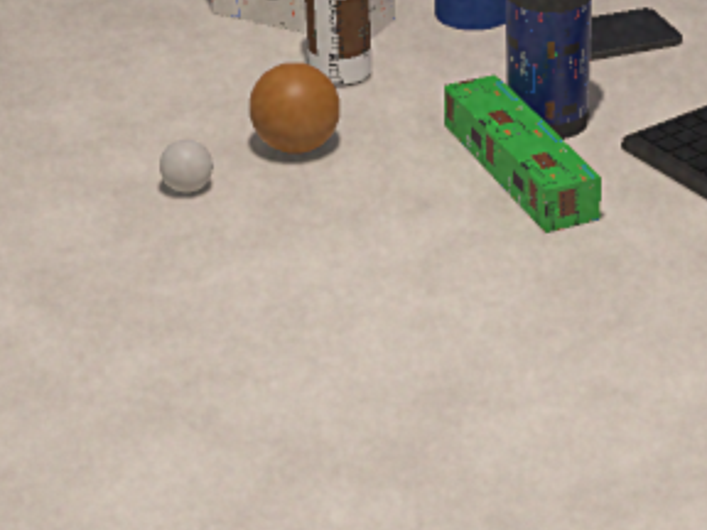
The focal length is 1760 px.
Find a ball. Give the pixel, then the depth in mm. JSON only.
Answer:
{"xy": [185, 165], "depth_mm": 1332}

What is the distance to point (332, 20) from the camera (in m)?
1.461

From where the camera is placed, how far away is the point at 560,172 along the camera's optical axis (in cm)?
128.3

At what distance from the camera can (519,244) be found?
1.274m

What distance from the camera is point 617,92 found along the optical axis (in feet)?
4.827

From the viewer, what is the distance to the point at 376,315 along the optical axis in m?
1.206

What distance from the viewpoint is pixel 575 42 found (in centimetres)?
136.3

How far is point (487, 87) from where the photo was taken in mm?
1403

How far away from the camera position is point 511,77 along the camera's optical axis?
54.90 inches

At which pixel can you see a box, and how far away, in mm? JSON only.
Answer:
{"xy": [524, 153], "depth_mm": 1310}

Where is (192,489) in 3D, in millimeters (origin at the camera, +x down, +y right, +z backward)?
(133, -94, -1061)
